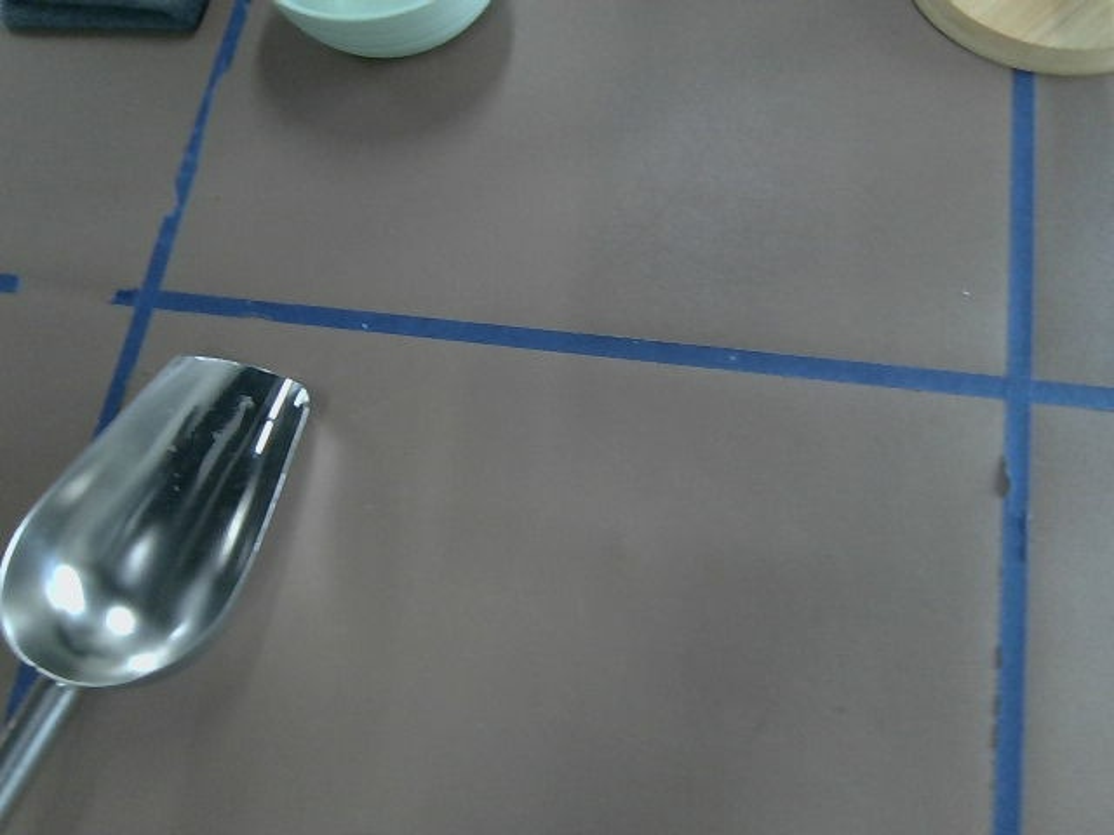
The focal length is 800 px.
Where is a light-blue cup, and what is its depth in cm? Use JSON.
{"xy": [361, 26], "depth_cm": 36.4}
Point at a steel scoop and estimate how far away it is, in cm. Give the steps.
Pixel: (126, 566)
Edge pixels: (40, 501), (198, 646)
Size in pixels = sqrt((198 - 40)**2 + (646 - 501)**2) = 214 px
Actual size ~ 8.9 cm
Depth = focal length * actual size / size in pixels = 800 * 8.9 / 214 = 33.3 cm
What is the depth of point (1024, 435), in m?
0.335
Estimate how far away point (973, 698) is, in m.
0.310
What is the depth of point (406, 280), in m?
0.383
